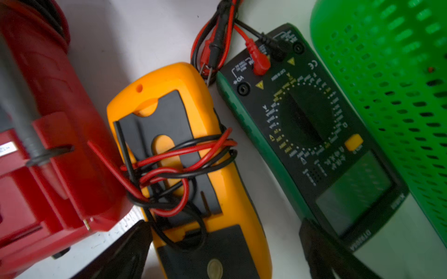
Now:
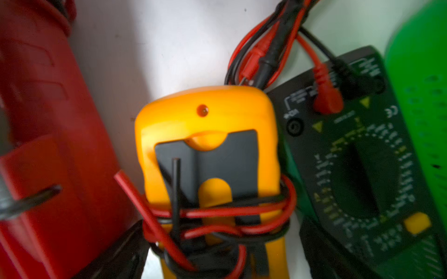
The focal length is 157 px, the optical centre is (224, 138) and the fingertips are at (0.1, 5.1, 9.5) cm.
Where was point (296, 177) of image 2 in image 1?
[251, 126]
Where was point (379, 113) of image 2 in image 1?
[304, 67]
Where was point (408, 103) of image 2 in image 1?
[329, 58]
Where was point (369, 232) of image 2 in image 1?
[319, 157]
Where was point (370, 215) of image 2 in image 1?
[317, 143]
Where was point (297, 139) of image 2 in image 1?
[247, 97]
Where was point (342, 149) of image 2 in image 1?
[282, 98]
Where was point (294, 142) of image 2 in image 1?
[245, 100]
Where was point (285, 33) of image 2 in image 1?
[224, 24]
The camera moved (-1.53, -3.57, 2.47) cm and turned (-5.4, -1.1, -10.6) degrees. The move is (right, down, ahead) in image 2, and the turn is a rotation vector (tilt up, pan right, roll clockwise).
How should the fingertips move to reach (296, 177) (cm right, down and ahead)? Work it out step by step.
In image 1: (251, 126)
Lens distortion: small
Corrected for the turn = (251, 126) rotated by (5.4, 1.1, 10.6) degrees = (258, 117)
Disparity in y = 117 − 177 = -60 px
Pixels from centre = 117 − 138 = -21 px
Depth = (focal length × move down − pixels from centre × move ahead) ÷ disparity = (157 × (-3.57) − (-21) × 2.47) ÷ (-60) = (-560.49 − (-51.87)) ÷ (-60) = -508.62 ÷ (-60) = 8.5 cm
Right of the camera = (x − centre x) × depth ÷ focal length = (296 − 224) × 8.5 ÷ 157 = 3.9 cm
Down from the camera = (y − centre y) × depth ÷ focal length = (177 − 138) × 8.5 ÷ 157 = 2.1 cm
Offset = (right, down, depth) − fingertips = (3.9, 2.1, 8.5) − (0.1, 5.1, 9.5) = (3.8, -3.0, -1.0) cm
Between the fingers? no
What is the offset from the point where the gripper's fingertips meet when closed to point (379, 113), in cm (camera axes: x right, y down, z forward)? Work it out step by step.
In image 1: (304, 67)
Lens distortion: small
Corrected for the turn = (304, 67) rotated by (5.4, 1.1, 10.6) degrees = (325, 65)
Disparity in x = 325 − 379 = -54 px
Pixels from centre = 325 − 224 = 101 px
Depth = (focal length × move right − pixels from centre × move ahead) ÷ disparity = (157 × (-1.53) − 101 × 2.47) ÷ (-54) = (-240.21 − 249.47) ÷ (-54) = -489.68 ÷ (-54) = 9.1 cm
Right of the camera = (x − centre x) × depth ÷ focal length = (379 − 224) × 9.1 ÷ 157 = 9.0 cm
Down from the camera = (y − centre y) × depth ÷ focal length = (113 − 138) × 9.1 ÷ 157 = -1.4 cm
Offset = (right, down, depth) − fingertips = (9.0, -1.4, 9.1) − (0.1, 5.1, 9.5) = (8.9, -6.5, -0.4) cm
Between the fingers? no
